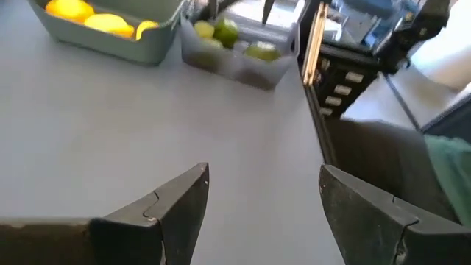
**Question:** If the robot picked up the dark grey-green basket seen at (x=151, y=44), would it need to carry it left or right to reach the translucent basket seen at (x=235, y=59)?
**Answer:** right

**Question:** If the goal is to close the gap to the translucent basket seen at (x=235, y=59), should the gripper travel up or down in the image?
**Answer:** up

